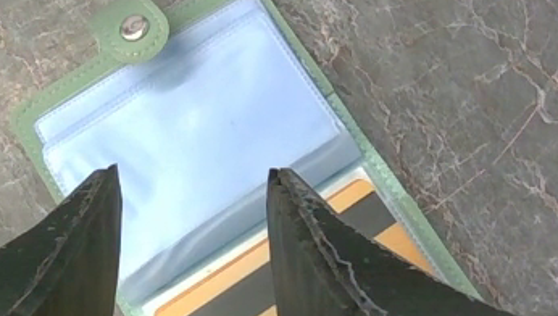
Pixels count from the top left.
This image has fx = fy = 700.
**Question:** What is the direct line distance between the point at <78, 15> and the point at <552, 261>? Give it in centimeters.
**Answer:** 18.8 cm

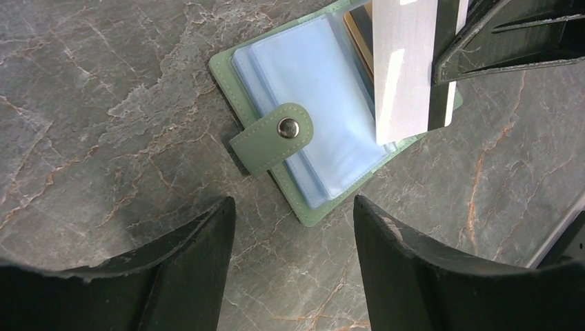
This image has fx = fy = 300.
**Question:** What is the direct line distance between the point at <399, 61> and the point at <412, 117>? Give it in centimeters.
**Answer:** 3.7 cm

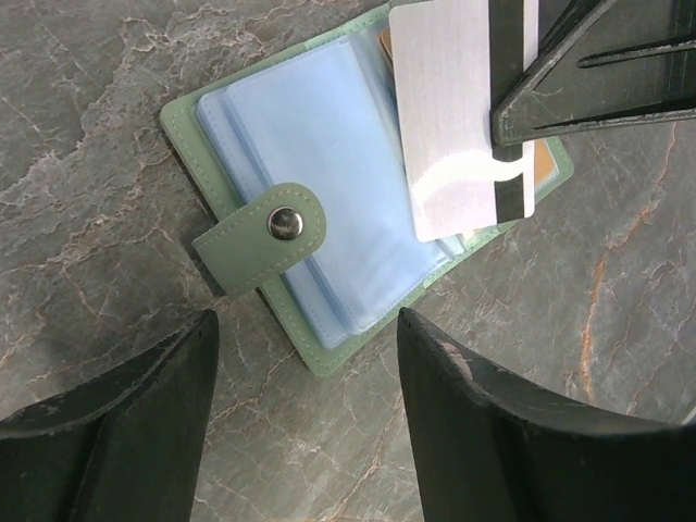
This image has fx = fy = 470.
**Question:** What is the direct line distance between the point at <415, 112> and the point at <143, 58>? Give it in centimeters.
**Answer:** 9.6 cm

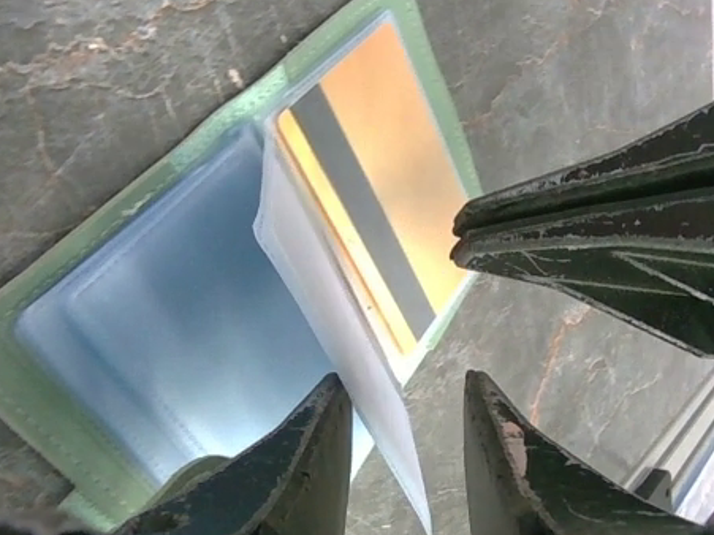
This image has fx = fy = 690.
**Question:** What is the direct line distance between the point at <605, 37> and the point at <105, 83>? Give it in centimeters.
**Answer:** 28.2 cm

